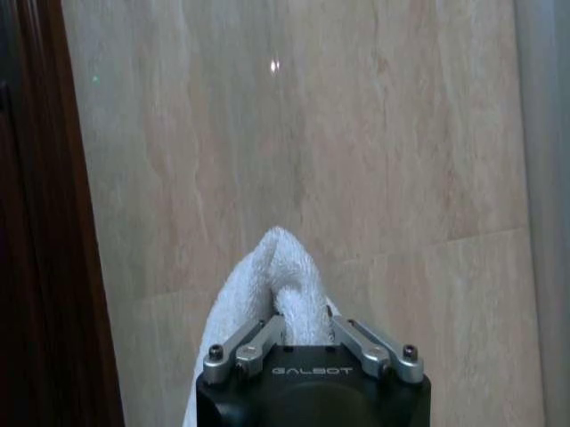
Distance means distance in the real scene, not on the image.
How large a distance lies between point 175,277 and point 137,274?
0.156 ft

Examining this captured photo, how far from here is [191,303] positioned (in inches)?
13.84

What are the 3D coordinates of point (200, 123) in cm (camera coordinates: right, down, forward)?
(-10.5, -8.5, 34.3)

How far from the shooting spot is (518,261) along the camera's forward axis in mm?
335

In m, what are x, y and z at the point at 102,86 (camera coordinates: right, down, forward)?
(-0.226, -0.120, 0.347)

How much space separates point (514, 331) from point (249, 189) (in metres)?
0.338

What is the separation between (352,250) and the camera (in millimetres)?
341

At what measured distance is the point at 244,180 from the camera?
344 mm

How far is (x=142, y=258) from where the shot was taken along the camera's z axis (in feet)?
1.160

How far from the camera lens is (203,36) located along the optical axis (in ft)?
1.112

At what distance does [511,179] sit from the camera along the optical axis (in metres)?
0.330

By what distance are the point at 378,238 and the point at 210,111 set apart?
8.99 inches

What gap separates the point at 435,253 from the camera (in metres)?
0.339

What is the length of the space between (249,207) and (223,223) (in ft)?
0.113
